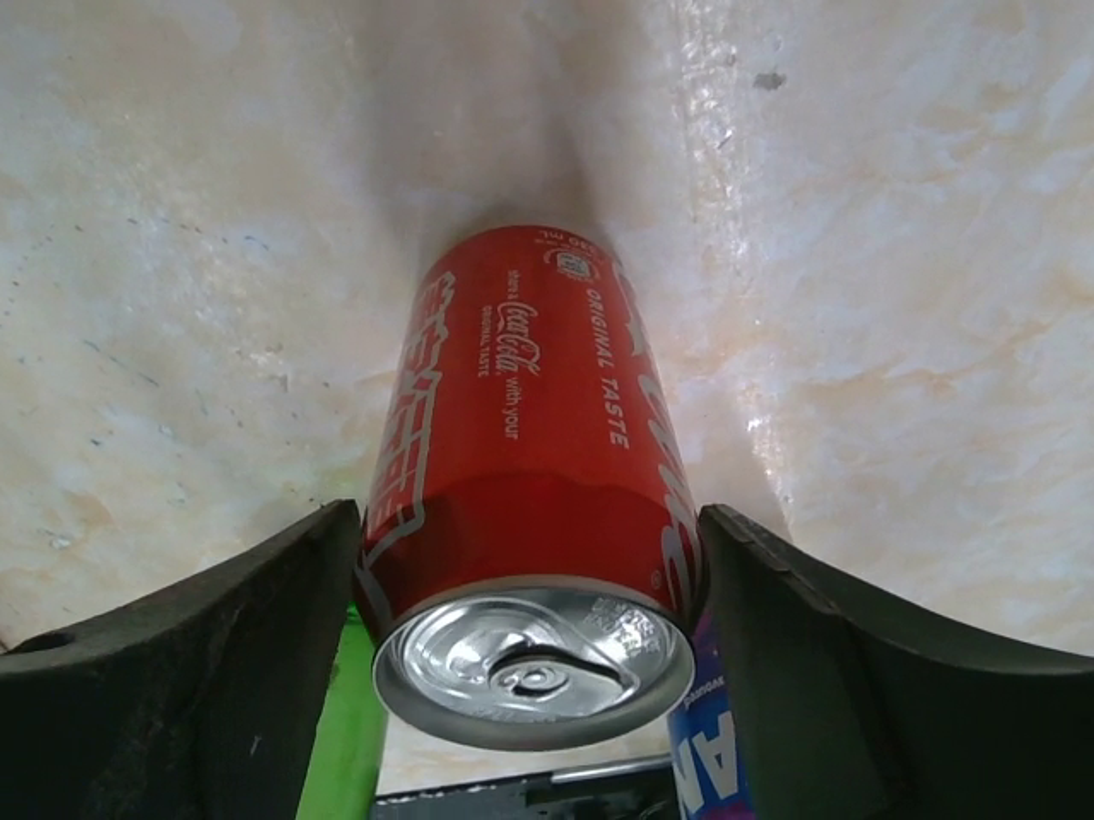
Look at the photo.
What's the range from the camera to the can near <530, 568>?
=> 0.097 metres
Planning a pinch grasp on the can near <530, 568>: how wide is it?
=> 0.058 metres
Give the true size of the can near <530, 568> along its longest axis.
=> 0.120 metres
